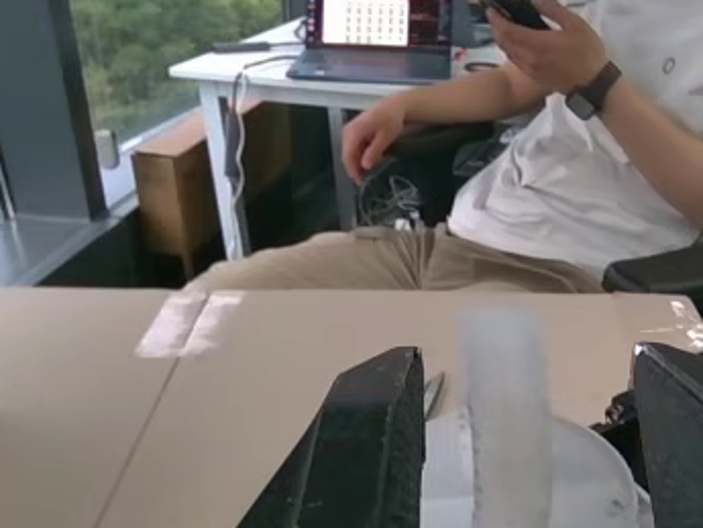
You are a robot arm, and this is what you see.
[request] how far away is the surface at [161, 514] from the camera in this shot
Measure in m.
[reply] Depth: 0.422 meters.
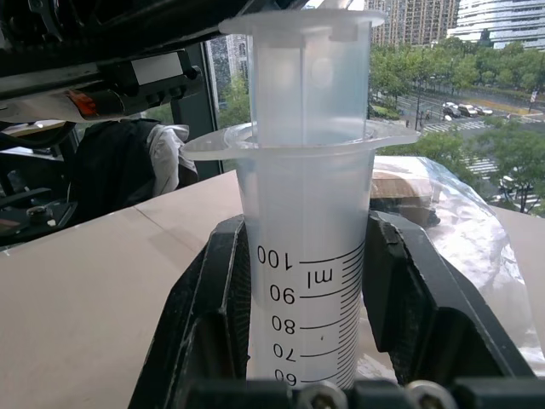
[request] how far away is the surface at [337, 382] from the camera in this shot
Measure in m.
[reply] Depth: 0.097 meters.
